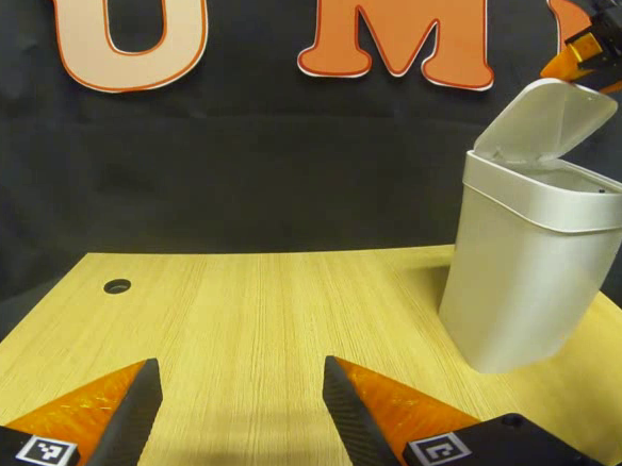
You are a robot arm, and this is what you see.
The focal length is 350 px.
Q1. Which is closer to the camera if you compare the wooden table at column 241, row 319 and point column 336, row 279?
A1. the wooden table at column 241, row 319

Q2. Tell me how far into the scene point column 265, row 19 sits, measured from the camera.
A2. ~15.8 inches

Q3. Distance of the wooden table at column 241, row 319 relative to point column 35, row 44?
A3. ~24.9 inches

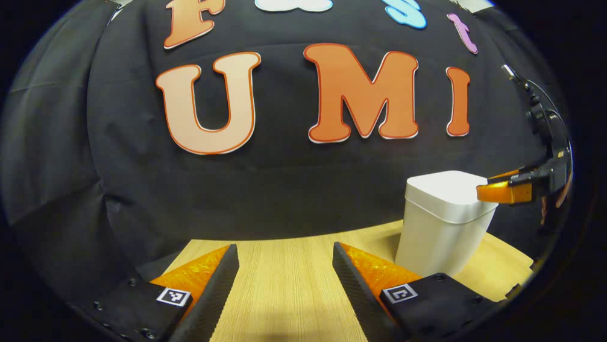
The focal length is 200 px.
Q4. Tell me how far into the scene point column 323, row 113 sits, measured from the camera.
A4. ~18.2 inches

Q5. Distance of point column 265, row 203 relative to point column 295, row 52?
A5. ~18.9 inches

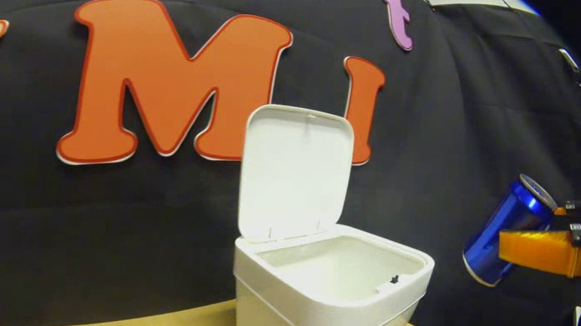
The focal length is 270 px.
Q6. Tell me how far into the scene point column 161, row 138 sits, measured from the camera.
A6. ~13.7 inches

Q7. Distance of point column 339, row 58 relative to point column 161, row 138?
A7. ~16.5 inches

